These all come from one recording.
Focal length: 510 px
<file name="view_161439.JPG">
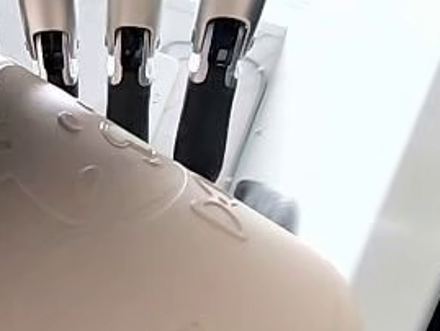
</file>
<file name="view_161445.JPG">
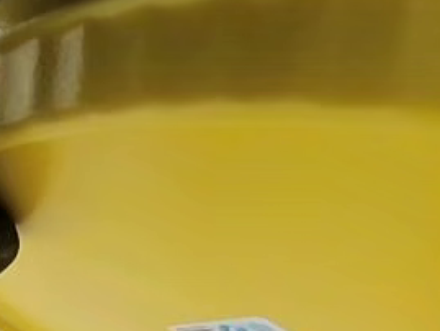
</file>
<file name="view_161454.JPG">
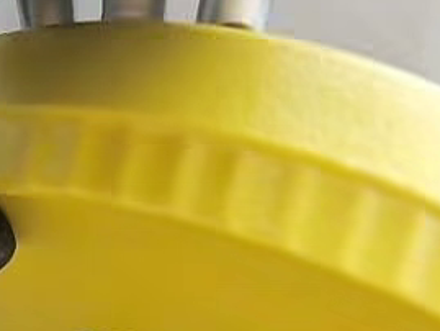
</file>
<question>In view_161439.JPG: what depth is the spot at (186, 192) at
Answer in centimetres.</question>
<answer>Looking through the camera, the spot at (186, 192) is about 10.6cm away.</answer>
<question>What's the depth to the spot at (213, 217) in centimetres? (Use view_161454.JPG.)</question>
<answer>The spot at (213, 217) lies at roughly 8.8cm from the camera.</answer>
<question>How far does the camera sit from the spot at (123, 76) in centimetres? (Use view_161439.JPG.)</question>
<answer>The image puts the spot at (123, 76) at a depth of 16.4cm.</answer>
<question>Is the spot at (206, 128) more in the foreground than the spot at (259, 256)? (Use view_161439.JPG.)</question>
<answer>No.</answer>
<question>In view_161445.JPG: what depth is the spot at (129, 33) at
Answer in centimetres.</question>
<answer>The spot at (129, 33) lies at roughly 6.4cm from the camera.</answer>
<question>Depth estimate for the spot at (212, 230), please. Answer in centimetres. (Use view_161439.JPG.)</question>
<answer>Seen from the camera, the spot at (212, 230) lies at a depth of 10.5cm.</answer>
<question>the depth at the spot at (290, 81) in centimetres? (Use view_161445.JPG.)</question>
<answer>Looking through the camera, the spot at (290, 81) is about 5.6cm away.</answer>
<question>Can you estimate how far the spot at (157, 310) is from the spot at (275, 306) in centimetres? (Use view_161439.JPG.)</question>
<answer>The distance from the spot at (275, 306) to the spot at (157, 310) is 2.3cm.</answer>
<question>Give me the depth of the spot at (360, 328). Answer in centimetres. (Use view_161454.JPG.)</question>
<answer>By my estimate, the spot at (360, 328) is 14.5cm from the camera.</answer>
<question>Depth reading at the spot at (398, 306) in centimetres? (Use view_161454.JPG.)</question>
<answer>Relative to the camera, the spot at (398, 306) sits at a depth of 9.4cm.</answer>
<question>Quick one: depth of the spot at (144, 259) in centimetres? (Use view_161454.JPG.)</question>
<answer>The distance from the camera to the spot at (144, 259) is 13.7cm.</answer>
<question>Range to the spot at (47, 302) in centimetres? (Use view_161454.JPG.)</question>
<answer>The range from the camera to the spot at (47, 302) is 17.3cm.</answer>
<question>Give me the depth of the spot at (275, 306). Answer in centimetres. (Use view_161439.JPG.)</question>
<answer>The spot at (275, 306) lies at roughly 10.3cm from the camera.</answer>
